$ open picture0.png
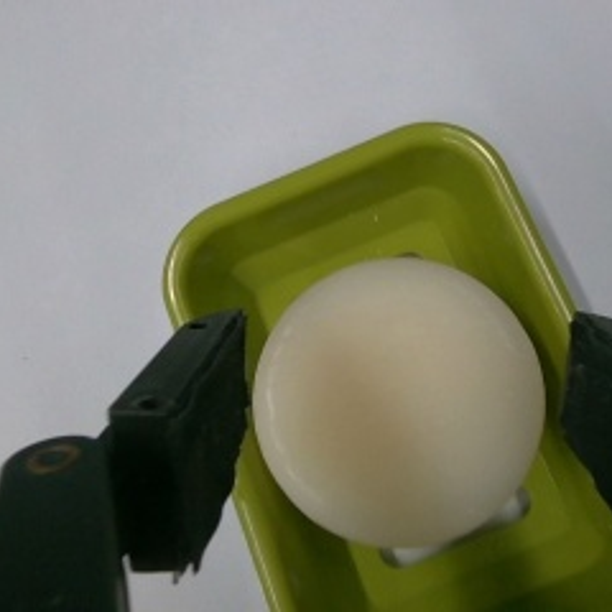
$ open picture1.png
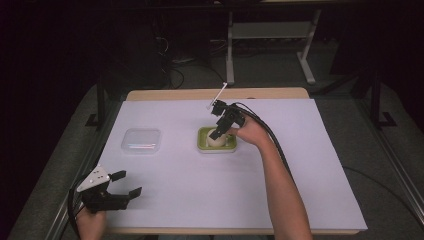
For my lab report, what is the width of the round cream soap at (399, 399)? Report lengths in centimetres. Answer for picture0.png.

The width of the round cream soap at (399, 399) is 5.3 centimeters.

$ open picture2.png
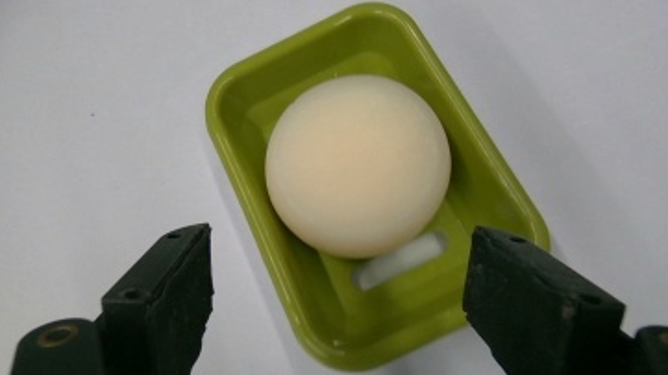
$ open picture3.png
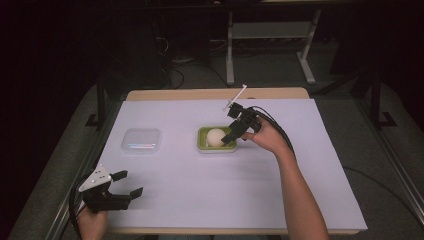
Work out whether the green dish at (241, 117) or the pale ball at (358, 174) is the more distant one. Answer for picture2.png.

Comparing how far the green dish at (241, 117) and the pale ball at (358, 174) are from the camera, the farther is the green dish.

